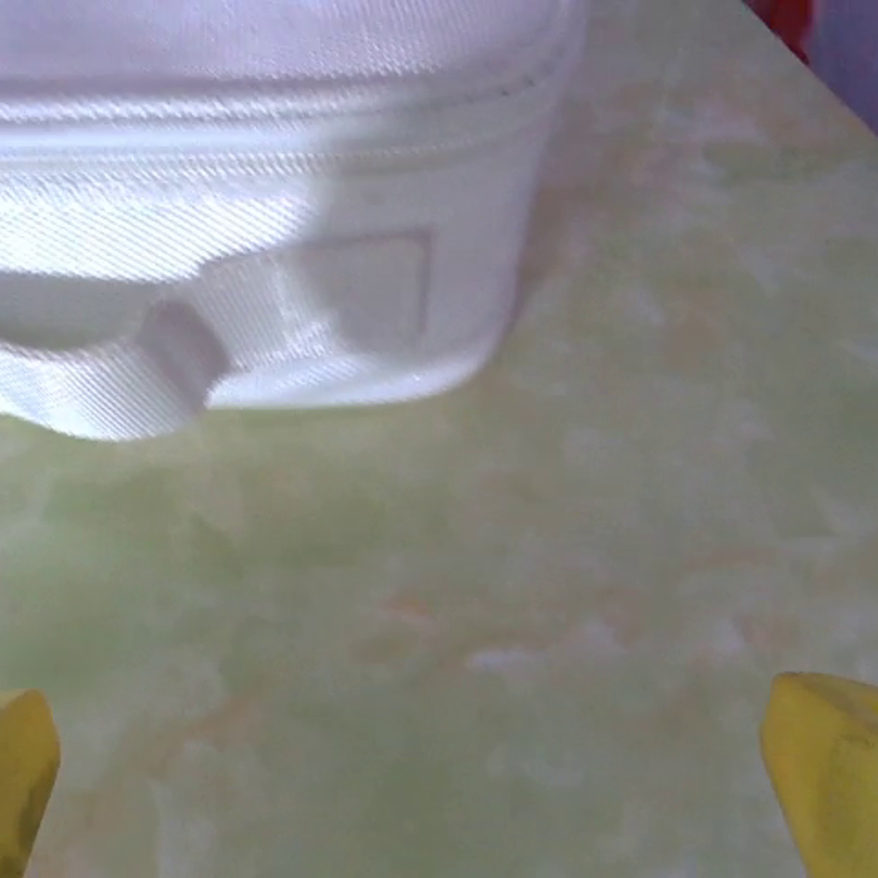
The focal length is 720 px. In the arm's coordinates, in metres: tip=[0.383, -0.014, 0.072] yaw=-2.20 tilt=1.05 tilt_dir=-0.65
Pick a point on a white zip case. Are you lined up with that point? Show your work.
White zip case: at (169, 202)
Going straight down, the gripper lands at: (399, 799)
Gap right in the picture ≈ -0.041 m
Gap up in the picture ≈ 0.085 m
Picture right, in the arm's axes = (cos(yaw), sin(yaw)) = (cos(-2.20), sin(-2.20)) = (-0.589, -0.808)
Picture up, in the arm's axes = (-sin(yaw), cos(yaw)) = (0.808, -0.589)
Move = gap right · picture right + gap up · picture up = -0.041 · (-0.589, -0.808) + 0.085 · (0.808, -0.589) = (0.093, -0.017) m
New position = tip + move = (0.383, -0.014) + (0.093, -0.017) = (0.476, -0.031) m
Length of the move = √(0.093² + (-0.017)²) = 0.095 m
Lined up (within 0.02 m)? 0.095 ≥ 0.02, so no
